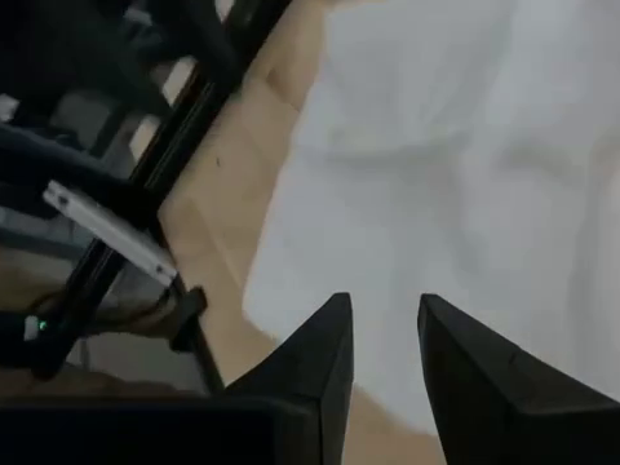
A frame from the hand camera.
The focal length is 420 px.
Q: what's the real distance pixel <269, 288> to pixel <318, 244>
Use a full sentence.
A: Measured point to point, pixel <269, 288> and pixel <318, 244> are 57 mm apart.
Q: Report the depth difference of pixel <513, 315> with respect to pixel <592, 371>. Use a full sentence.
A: Along the optical axis, pixel <513, 315> is offset behind pixel <592, 371> by 29 mm.
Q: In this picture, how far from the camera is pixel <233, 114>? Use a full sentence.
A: The z-distance from the camera to pixel <233, 114> is 459 mm.
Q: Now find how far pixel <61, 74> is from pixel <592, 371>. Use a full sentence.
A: The actual distance between pixel <592, 371> and pixel <61, 74> is close to 241 mm.
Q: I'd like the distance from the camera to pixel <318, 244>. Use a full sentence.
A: Measured from the camera, pixel <318, 244> is 310 mm away.
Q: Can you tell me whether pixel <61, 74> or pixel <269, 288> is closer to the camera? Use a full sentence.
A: In this photo, of pixel <61, 74> and pixel <269, 288>, the one closer to the camera is pixel <61, 74>.
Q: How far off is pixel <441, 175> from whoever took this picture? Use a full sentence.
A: The camera is separated from pixel <441, 175> by 252 mm.
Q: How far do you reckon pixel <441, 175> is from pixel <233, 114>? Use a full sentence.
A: The vector from pixel <441, 175> to pixel <233, 114> has a length of 278 mm.
